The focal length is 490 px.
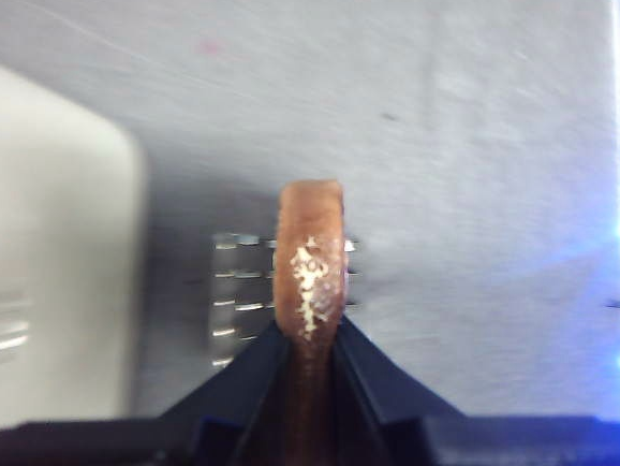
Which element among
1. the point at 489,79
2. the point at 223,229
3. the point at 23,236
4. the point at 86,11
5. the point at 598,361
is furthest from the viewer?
the point at 86,11

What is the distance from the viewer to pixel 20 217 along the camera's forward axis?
220 mm

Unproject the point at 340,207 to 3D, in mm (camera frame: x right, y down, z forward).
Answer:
(8, -6, 120)

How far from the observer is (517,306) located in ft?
0.916

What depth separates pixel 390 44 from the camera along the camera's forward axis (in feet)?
1.006

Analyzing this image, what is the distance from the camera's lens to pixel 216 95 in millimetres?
332

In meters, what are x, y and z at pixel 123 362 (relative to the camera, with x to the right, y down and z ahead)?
(-0.116, 0.080, 0.306)

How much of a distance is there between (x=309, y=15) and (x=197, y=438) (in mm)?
313

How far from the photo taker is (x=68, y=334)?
9.98 inches

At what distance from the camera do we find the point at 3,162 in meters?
0.211

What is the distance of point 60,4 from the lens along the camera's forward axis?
0.367 meters

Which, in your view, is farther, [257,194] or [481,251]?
[257,194]

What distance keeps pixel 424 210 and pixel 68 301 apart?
0.204 metres

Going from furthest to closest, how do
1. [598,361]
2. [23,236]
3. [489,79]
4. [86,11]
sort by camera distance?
[86,11] > [489,79] > [598,361] > [23,236]

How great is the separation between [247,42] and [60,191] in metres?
0.161

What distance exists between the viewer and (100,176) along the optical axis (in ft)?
0.900

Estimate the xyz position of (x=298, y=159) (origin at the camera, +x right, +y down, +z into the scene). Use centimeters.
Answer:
(-0.7, -4.8, 31.6)

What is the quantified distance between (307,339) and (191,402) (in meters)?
0.032

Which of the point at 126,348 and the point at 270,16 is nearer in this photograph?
the point at 126,348

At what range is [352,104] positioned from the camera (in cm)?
31.0

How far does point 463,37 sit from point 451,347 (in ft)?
0.613

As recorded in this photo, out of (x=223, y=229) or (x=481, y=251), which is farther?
(x=223, y=229)

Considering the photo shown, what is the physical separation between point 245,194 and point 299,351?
0.731 ft
